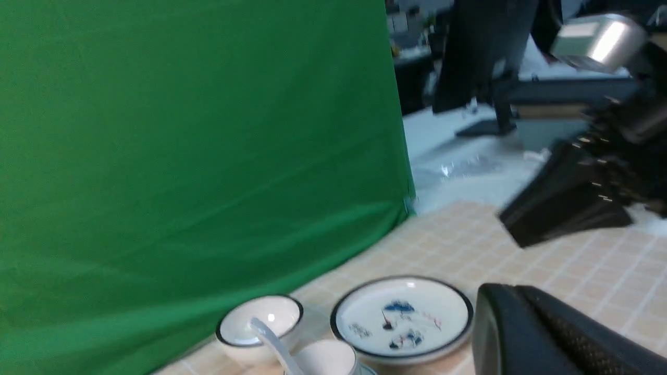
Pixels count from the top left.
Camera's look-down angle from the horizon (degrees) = 18
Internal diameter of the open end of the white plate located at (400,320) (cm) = 18
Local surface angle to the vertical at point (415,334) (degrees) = 89
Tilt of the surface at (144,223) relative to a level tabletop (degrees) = 87
